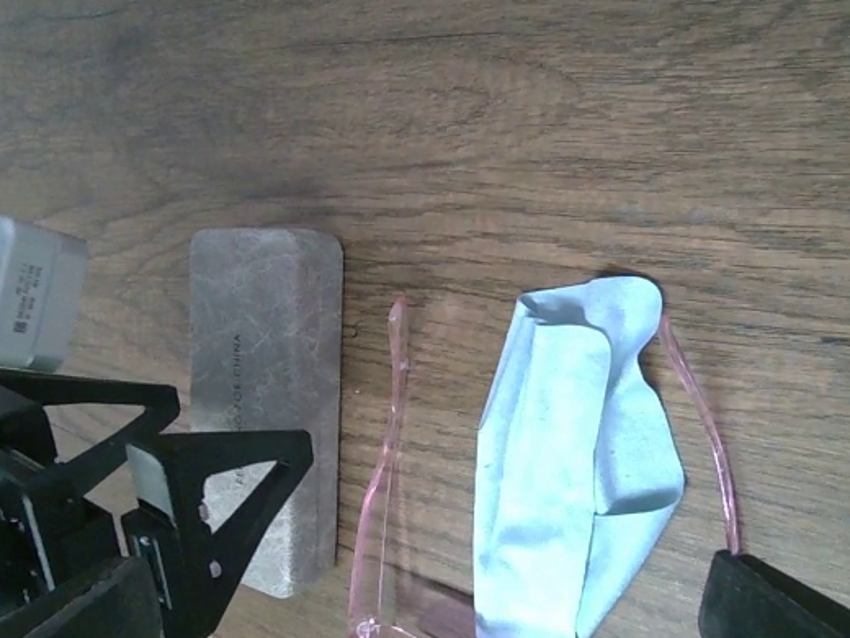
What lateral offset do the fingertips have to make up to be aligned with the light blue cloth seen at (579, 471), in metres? Right by 0.055 meters
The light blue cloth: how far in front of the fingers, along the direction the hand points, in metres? 0.120 meters
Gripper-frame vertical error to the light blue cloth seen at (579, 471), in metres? Down by 0.061 meters
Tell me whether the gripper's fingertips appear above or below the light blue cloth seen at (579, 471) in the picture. Below
